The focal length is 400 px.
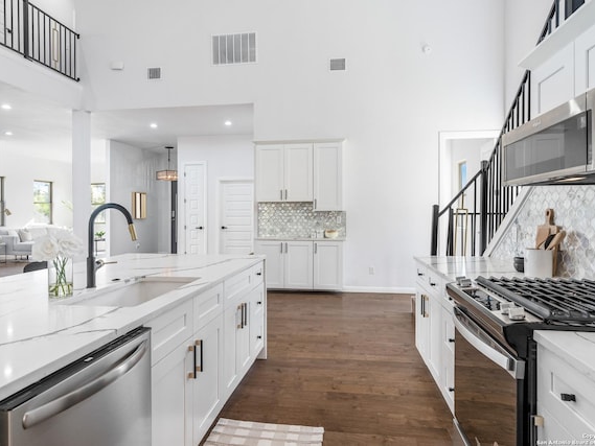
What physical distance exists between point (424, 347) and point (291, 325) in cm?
168

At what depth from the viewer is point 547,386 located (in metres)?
1.18

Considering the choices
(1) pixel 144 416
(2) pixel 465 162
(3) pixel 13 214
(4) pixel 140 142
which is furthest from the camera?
(3) pixel 13 214

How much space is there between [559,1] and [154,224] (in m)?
9.73

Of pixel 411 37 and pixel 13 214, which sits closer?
pixel 411 37

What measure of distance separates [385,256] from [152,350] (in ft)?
16.6

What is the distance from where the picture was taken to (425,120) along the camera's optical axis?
596 centimetres

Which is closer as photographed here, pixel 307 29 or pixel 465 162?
pixel 307 29

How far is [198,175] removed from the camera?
8.39 meters

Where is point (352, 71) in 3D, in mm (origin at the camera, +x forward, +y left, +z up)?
(6033, -841, 2307)

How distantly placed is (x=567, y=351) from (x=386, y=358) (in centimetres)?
238

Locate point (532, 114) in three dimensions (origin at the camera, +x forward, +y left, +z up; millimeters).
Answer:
(3023, -1781, 824)

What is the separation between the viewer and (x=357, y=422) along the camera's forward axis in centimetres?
232

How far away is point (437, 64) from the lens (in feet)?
19.4

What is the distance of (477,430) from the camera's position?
1609mm

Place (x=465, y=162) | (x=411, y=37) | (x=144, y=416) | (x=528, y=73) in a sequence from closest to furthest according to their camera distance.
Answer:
(x=144, y=416) < (x=528, y=73) < (x=411, y=37) < (x=465, y=162)

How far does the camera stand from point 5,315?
1344 millimetres

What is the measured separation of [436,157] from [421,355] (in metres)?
3.70

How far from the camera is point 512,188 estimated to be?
341 centimetres

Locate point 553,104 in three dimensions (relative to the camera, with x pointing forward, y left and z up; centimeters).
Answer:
(220, -141, 65)

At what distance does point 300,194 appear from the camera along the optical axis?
6029mm

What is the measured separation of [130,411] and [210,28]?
245 inches
